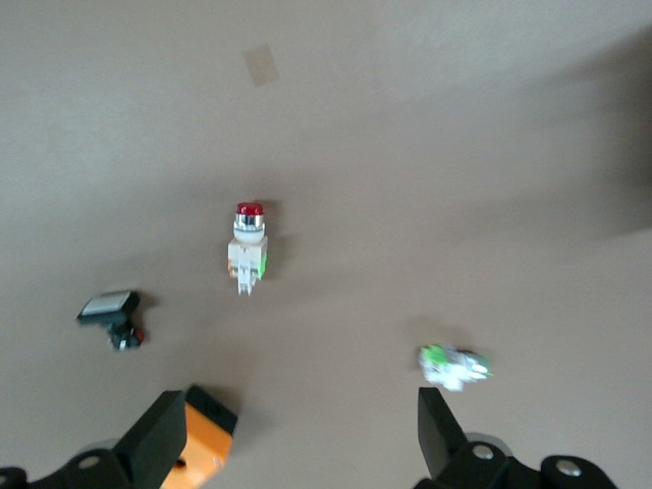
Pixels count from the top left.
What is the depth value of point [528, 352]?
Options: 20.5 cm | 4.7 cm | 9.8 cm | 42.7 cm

42.7 cm

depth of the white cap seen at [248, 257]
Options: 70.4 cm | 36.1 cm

36.1 cm

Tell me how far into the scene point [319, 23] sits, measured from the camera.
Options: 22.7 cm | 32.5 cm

32.5 cm

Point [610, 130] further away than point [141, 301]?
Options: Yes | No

No

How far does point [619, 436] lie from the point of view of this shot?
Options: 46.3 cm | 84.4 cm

46.3 cm

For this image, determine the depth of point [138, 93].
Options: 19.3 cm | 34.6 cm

34.6 cm

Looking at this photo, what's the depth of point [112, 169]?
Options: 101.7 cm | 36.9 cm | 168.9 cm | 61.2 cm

36.9 cm

